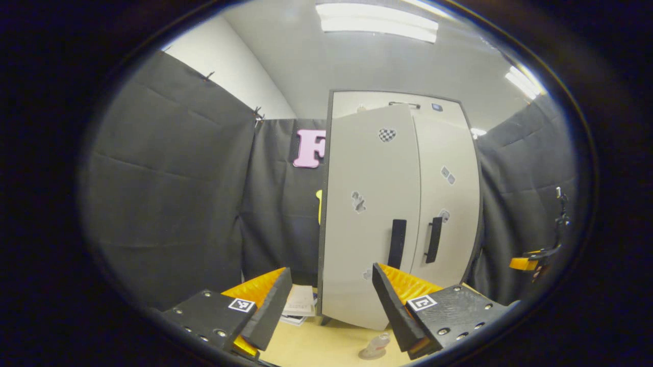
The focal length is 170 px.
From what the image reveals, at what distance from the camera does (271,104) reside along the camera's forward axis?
172.6cm

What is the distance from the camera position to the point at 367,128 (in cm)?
44.5

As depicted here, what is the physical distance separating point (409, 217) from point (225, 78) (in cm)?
169.5

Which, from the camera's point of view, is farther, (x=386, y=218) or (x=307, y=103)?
(x=307, y=103)

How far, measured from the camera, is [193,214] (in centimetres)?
60.6

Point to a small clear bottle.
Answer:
[376, 346]

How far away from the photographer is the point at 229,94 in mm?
837

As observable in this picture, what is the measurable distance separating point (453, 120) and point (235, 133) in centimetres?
122.2

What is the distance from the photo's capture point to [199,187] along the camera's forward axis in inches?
26.34

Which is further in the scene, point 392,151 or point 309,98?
point 309,98

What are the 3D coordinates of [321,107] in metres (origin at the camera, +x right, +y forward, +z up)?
(-0.089, 2.441, 1.490)

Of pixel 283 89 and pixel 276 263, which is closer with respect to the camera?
pixel 276 263

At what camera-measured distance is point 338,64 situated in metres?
1.478

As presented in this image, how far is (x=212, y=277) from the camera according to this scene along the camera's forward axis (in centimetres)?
59.0

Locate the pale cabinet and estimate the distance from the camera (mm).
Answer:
(356, 101), 505 mm

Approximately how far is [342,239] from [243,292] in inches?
14.94

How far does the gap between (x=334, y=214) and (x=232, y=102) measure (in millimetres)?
1123

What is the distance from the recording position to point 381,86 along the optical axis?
1.800m

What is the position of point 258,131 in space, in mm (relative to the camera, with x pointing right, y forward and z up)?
(-525, 1116, 482)
